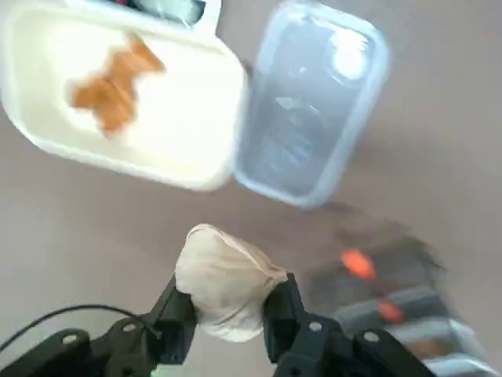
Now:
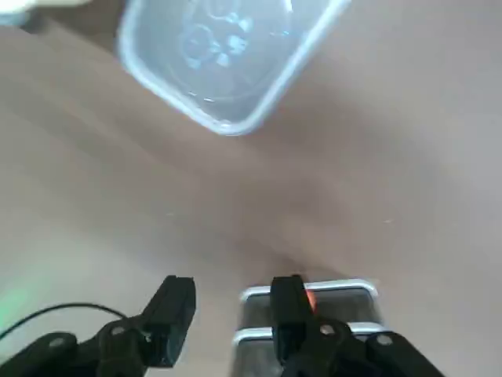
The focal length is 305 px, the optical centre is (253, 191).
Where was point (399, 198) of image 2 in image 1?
[437, 216]
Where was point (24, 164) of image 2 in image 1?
[173, 253]
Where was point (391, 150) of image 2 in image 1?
[419, 186]
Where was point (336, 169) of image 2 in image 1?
[384, 207]
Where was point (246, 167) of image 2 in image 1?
[322, 221]
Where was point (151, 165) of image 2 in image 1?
[257, 234]
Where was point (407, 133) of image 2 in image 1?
[426, 172]
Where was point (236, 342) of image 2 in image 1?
hidden
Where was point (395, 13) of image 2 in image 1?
[393, 109]
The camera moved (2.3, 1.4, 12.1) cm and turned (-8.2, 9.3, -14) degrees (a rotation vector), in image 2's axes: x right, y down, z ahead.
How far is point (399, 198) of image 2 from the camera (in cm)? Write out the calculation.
Match in image 1: (437, 216)
Lens distortion: small
Without the rotation = (437, 216) rotated by (8.2, -9.3, 14) degrees = (369, 207)
Shift in x = 369 − 399 = -30 px
Pixels from centre = 369 − 253 = 116 px
Depth = (focal length × move right − pixels from centre × move ahead) ÷ shift = (305 × 2.3 − 116 × 12.1) ÷ (-30) = (701.5 − 1403.6) ÷ (-30) = -702.1 ÷ (-30) = 23.4 cm
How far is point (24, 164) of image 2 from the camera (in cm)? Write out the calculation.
Match in image 1: (173, 253)
Lens distortion: small
Without the rotation = (173, 253) rotated by (8.2, -9.3, 14) degrees = (111, 183)
Shift in x = 111 − 24 = 87 px
Pixels from centre = 111 − 253 = -142 px
Depth = (focal length × move right − pixels from centre × move ahead) ÷ shift = (305 × 2.3 − (-142) × 12.1) ÷ 87 = (701.5 − (-1718.2)) ÷ 87 = 2419.7 ÷ 87 = 27.8 cm
